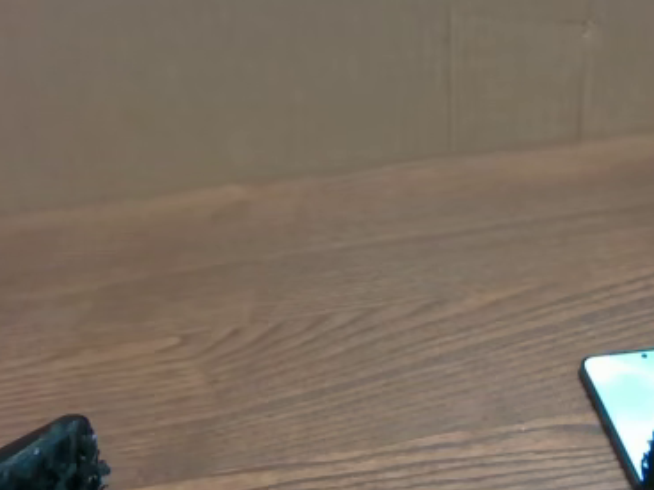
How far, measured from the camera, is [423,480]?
279 millimetres

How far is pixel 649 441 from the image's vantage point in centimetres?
26.7

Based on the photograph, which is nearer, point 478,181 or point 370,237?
point 370,237

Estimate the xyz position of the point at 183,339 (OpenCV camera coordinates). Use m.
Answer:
(-0.096, 0.065, 0.404)

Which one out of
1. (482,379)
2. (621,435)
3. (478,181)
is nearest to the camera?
(621,435)

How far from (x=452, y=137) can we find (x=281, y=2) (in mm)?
220

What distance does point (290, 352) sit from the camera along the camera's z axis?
37.6 cm

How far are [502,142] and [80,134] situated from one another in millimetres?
437

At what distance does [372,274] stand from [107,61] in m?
0.336

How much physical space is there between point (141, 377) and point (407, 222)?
25.0 centimetres

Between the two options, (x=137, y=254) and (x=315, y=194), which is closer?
(x=137, y=254)

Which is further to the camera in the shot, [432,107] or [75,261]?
[432,107]

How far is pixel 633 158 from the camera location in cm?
55.7

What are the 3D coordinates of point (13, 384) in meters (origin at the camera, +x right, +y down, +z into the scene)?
(-0.200, 0.090, 0.390)

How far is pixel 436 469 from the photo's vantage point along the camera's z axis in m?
0.283

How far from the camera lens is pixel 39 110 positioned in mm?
587

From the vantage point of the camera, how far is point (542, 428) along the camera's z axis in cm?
29.4

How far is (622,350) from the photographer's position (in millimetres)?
333

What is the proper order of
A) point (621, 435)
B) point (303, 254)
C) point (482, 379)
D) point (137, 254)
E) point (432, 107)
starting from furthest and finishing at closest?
point (432, 107) > point (137, 254) > point (303, 254) > point (482, 379) > point (621, 435)

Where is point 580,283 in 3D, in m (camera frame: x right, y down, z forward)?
(0.181, 0.027, 0.396)

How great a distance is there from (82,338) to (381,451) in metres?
0.239

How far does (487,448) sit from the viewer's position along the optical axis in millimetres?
288

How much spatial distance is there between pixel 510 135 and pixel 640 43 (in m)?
0.163
